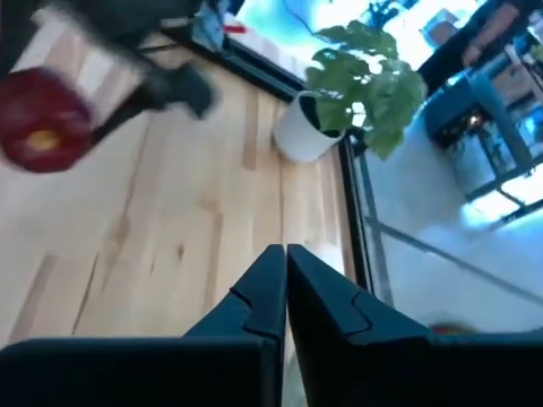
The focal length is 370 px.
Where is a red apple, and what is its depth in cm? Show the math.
Pixel: (37, 111)
Opposite edges: (0, 83), (77, 161)
Span in pixels = √((77 - 0)² + (161 - 83)²) = 110 px
Physical span ≈ 6.9 cm
Depth = focal length × physical span / span in pixels = 370 × 6.9 / 110 = 23.2 cm
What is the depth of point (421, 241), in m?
2.386
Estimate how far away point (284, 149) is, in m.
0.596
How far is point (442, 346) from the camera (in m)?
0.036
